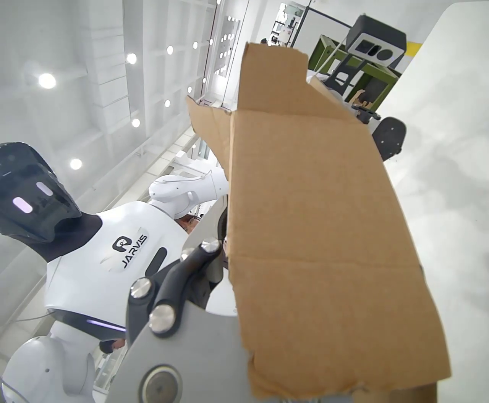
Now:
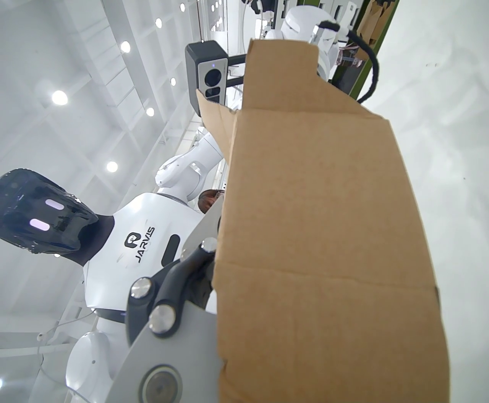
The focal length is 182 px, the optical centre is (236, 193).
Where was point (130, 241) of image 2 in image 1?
[119, 244]
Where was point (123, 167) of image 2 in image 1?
[87, 168]
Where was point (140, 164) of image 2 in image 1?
[107, 170]
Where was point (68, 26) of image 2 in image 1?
[82, 21]
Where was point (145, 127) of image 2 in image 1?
[125, 135]
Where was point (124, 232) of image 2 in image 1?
[114, 235]
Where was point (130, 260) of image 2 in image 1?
[116, 264]
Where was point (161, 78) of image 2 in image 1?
[157, 97]
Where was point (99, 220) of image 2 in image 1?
[81, 217]
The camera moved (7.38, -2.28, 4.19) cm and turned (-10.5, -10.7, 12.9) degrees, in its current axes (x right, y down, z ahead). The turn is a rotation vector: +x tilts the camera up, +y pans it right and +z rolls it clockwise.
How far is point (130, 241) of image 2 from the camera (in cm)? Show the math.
Match in image 1: (119, 244)
Lens distortion: small
With the camera's turn undone = (119, 244) rotated by (10.5, 10.7, -12.9) degrees = (174, 225)
Disparity in x = 174 - 130 = 44 px
Pixels from centre = 174 - 236 = -62 px
Depth = (focal length * move right - pixels from centre * move ahead) / disparity = (182 * 7.38 - (-62) * 4.19) / 44 = (1343.16 - (-259.78)) / 44 = 1602.94 / 44 = 36.4 cm
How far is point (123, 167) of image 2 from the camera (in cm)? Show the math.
Match in image 1: (87, 168)
Lens distortion: too large to triangulate
Depth: about 453.3 cm
